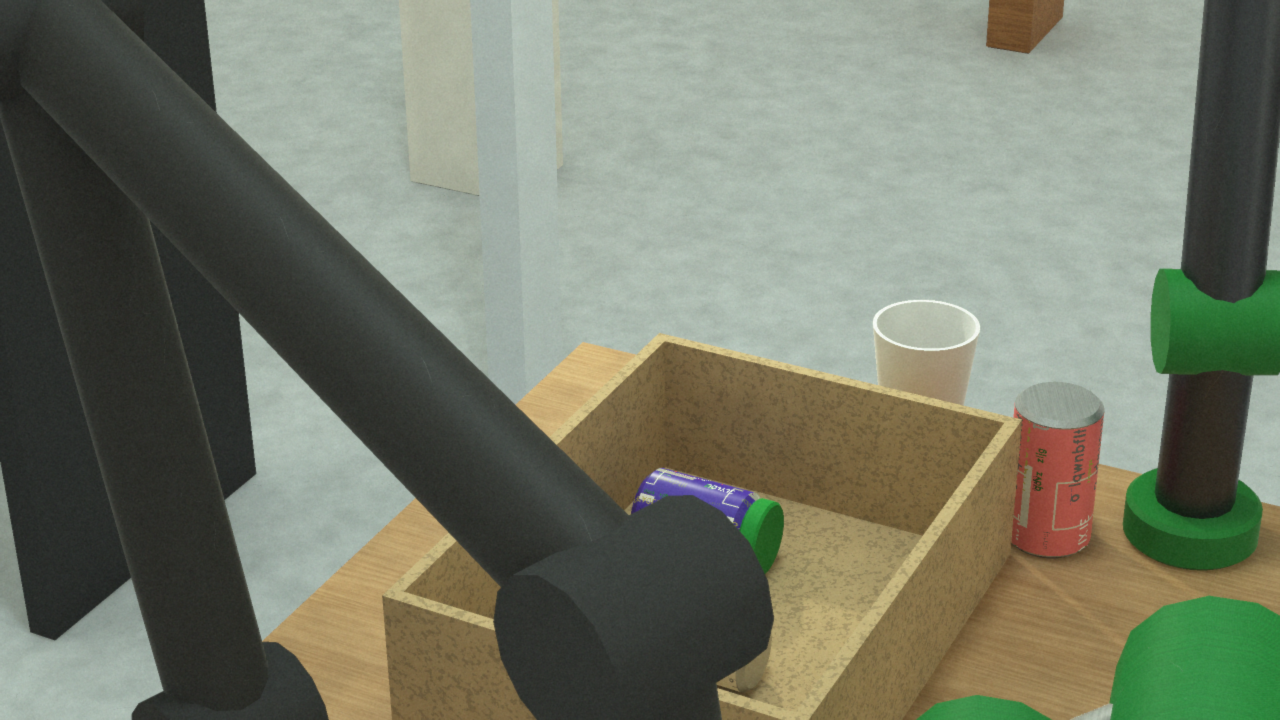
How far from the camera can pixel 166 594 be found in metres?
1.27

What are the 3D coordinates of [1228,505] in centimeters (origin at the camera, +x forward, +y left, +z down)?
(167.8, -44.5, 11.0)

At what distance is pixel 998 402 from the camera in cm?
363.2

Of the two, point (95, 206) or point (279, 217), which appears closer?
point (279, 217)

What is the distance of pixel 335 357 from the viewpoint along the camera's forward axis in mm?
1016

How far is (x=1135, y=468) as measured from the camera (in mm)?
3452

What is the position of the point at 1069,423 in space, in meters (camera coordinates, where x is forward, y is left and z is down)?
(1.632, -0.315, 0.047)

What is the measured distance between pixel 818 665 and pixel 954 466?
7.94 inches

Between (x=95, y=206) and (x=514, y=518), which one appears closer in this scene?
(x=514, y=518)

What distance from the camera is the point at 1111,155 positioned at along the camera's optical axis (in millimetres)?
4485

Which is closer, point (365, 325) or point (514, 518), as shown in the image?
point (514, 518)

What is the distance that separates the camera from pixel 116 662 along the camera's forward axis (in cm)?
304.1

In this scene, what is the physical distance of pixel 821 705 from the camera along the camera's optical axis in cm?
135.1

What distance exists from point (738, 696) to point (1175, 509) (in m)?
0.48

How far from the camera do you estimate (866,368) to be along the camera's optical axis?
373.4 centimetres

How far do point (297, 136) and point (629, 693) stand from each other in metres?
3.82

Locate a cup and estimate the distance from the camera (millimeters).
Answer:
[926, 348], 1838 millimeters

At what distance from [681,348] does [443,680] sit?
394 mm
